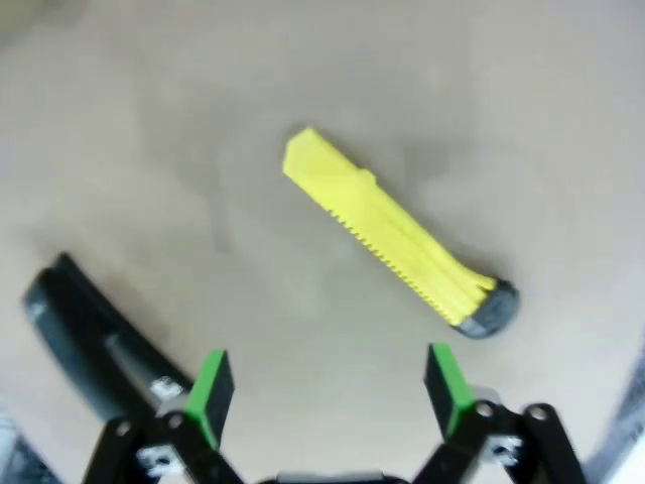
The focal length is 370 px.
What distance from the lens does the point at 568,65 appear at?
0.14 meters

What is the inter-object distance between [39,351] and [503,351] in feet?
1.06

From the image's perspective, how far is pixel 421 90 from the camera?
0.15 metres

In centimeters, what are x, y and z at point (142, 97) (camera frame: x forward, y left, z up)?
(14.6, 8.4, 7.1)

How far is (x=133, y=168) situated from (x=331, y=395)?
0.555 ft

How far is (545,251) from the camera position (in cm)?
17.5

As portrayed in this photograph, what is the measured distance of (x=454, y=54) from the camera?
13.9 centimetres

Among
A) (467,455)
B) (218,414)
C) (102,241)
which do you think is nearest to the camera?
(467,455)

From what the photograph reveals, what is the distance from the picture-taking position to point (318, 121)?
15.2cm

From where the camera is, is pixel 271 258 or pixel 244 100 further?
pixel 271 258

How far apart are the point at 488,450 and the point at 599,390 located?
0.23m

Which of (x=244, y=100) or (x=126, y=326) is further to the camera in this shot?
(x=126, y=326)

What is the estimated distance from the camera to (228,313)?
0.19 meters

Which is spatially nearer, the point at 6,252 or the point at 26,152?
the point at 26,152

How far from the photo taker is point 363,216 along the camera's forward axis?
159 millimetres

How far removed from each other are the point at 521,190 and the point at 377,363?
0.12 metres

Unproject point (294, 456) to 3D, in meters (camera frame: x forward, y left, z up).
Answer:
(0.235, 0.021, -0.150)

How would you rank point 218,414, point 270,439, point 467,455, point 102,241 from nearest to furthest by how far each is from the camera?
point 467,455
point 218,414
point 102,241
point 270,439

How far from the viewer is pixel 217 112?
0.15m

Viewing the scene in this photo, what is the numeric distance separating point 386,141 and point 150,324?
16.1cm

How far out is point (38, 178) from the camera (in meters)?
0.16

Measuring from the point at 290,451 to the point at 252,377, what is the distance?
0.07 metres

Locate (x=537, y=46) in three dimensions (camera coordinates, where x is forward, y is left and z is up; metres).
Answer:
(0.135, -0.103, 0.096)
